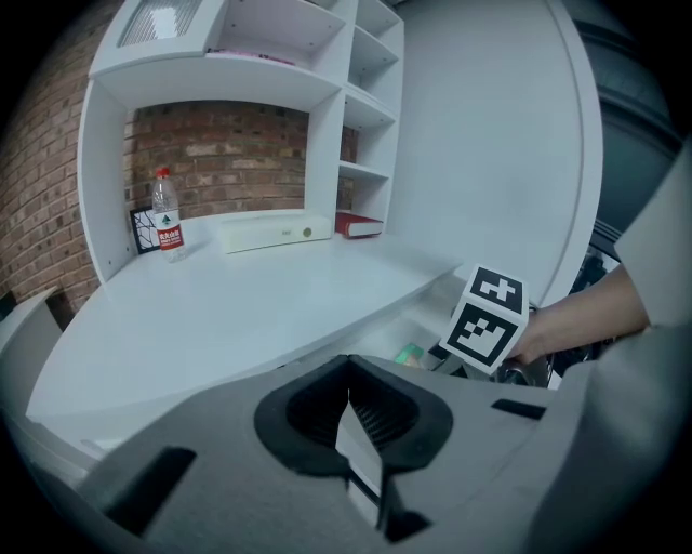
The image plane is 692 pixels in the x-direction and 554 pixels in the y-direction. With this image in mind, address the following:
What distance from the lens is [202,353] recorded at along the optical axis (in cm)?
12.9

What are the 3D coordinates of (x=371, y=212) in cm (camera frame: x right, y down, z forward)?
(12.2, -29.8, 73.7)

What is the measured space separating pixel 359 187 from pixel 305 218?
0.417m

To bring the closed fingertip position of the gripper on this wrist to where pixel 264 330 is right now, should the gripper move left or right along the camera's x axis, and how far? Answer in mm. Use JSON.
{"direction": "left", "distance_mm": 102}

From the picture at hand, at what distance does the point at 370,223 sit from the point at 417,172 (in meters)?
0.573

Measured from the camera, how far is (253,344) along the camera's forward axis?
0.154m

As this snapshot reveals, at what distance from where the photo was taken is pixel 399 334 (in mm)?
358

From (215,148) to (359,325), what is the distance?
77.7 centimetres

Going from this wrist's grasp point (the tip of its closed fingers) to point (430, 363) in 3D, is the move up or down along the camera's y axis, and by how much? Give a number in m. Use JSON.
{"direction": "down", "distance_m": 0.097}

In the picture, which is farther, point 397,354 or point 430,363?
point 397,354

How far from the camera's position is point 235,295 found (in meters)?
0.222

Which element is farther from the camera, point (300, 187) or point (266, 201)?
point (300, 187)

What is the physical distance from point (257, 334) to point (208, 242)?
0.478 m

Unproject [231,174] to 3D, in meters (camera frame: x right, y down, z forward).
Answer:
(-0.450, -0.401, 0.510)

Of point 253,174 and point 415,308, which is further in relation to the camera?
point 253,174

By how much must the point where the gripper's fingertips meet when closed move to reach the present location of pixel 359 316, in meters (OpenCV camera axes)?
(0.010, 0.001, 0.101)

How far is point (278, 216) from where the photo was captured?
522 millimetres

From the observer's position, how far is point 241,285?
25.1cm

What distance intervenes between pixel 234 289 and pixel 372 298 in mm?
226

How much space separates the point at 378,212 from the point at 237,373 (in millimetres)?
735

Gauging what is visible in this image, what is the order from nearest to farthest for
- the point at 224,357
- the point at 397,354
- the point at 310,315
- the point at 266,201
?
the point at 224,357, the point at 310,315, the point at 397,354, the point at 266,201

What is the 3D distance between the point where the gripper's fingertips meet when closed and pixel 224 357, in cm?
13.5

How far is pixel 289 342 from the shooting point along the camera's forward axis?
6.44 inches

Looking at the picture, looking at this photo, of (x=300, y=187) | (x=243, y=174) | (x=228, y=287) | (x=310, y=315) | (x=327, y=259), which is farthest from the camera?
(x=300, y=187)

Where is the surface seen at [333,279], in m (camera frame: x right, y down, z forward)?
(-0.022, 0.007, 0.297)

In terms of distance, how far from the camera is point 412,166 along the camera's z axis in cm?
82.4

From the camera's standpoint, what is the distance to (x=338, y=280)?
0.294 metres
